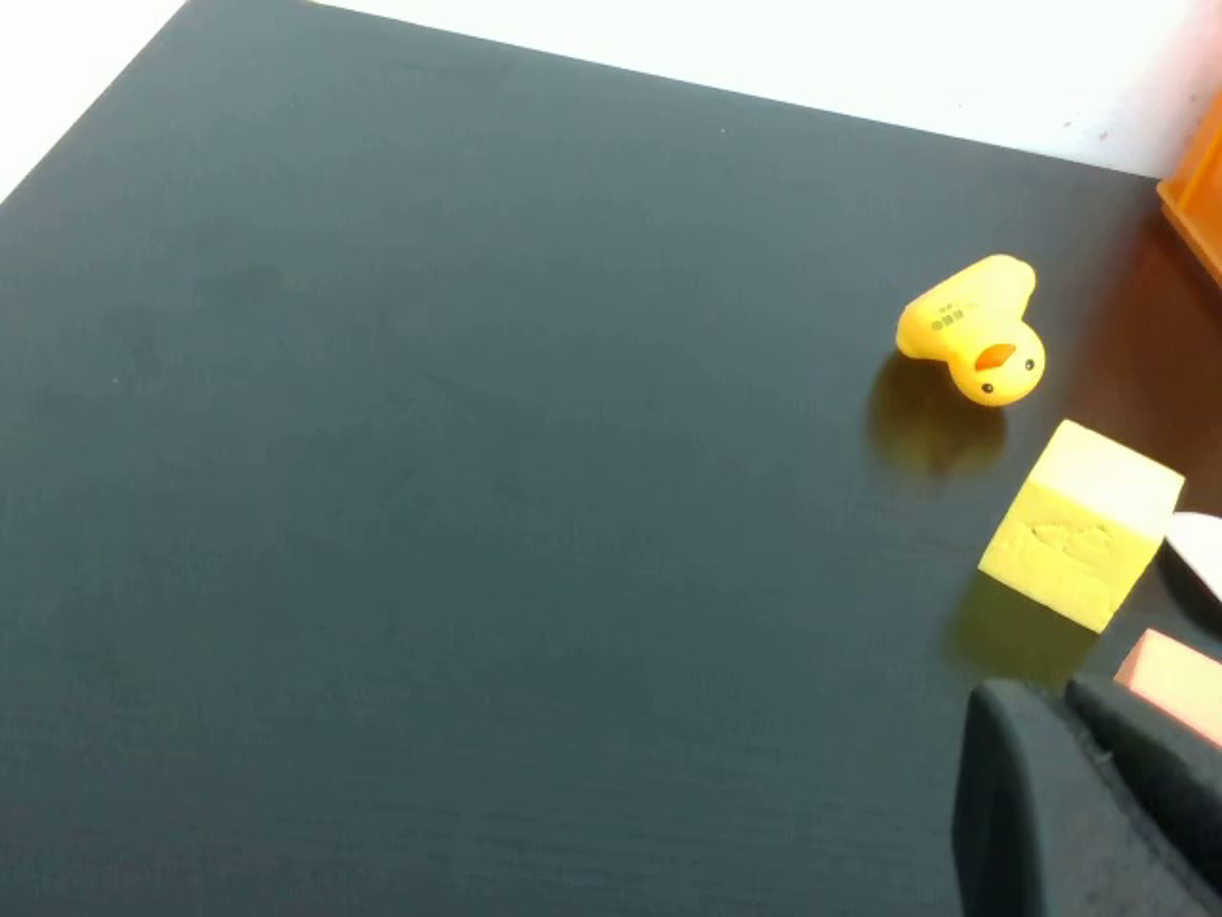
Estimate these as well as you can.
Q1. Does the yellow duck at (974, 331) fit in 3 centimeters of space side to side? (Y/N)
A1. N.

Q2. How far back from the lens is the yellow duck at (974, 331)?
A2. 37.6 centimeters.

